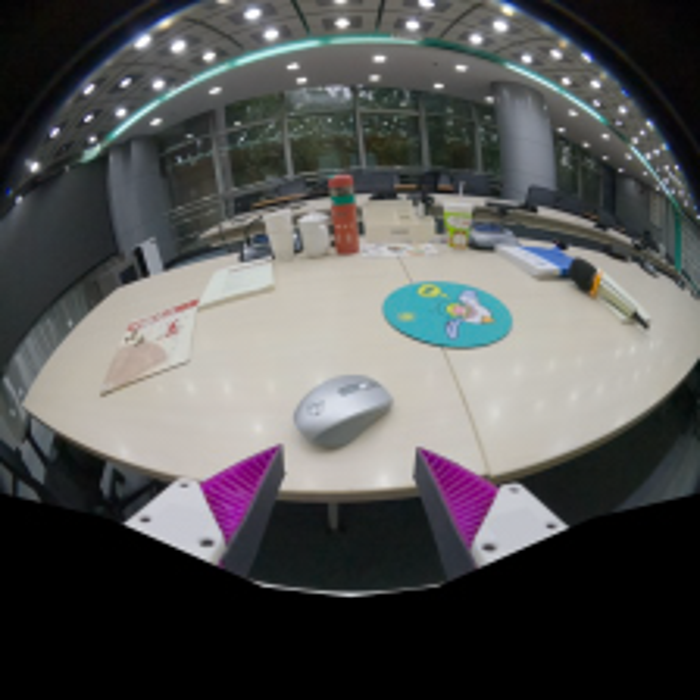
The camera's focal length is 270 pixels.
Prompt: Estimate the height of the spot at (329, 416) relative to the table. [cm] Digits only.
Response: 3.2

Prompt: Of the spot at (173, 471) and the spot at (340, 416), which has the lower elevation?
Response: spot at (173, 471)

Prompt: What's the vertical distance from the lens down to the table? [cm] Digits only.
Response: 21.9

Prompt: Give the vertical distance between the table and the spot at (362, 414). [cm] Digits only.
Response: 2.4

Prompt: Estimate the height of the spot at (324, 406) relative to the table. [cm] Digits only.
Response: 3.4

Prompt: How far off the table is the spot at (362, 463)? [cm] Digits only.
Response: 0.0

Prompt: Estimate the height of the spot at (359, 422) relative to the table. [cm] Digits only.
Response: 1.8

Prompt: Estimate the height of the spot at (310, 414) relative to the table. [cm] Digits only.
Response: 3.1

